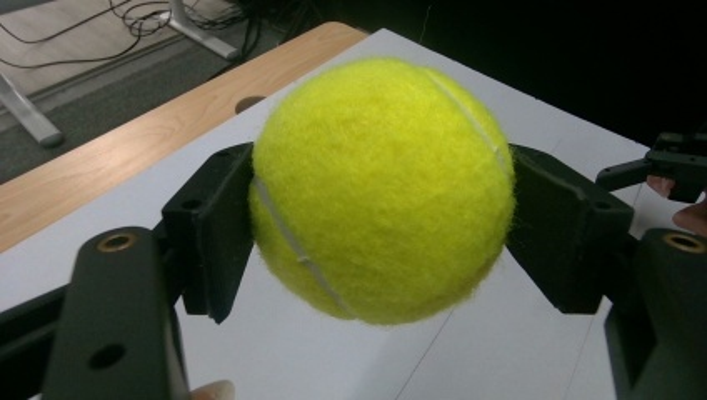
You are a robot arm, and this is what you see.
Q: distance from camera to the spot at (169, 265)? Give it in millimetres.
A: The spot at (169, 265) sits about 75mm away.
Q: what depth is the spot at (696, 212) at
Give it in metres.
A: 0.31m from the camera.
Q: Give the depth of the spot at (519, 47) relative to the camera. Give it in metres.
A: It's 0.97m away.
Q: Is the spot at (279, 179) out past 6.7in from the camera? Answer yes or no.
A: No.
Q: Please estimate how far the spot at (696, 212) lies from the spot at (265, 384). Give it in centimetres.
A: Close to 37cm.
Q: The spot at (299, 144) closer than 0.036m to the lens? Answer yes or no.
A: No.
